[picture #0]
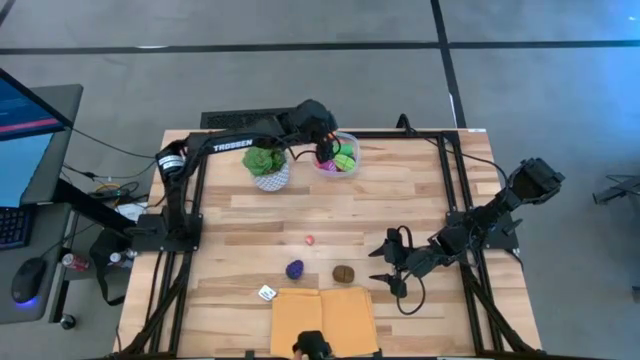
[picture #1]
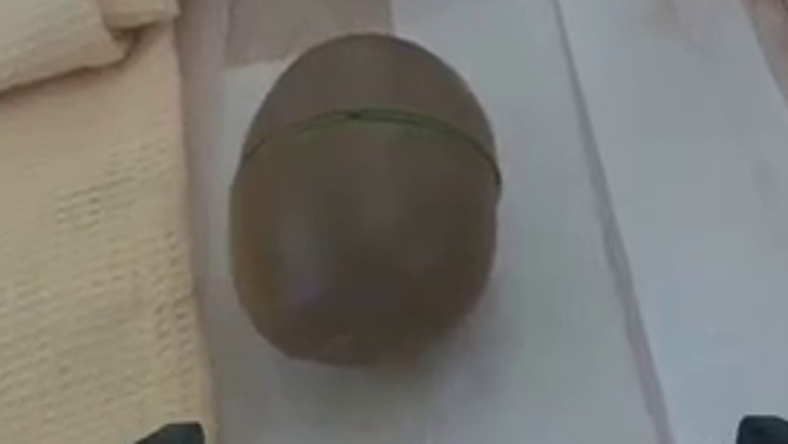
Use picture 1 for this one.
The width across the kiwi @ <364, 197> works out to 4.9 cm.
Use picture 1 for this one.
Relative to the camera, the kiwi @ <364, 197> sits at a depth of 16.0 cm.
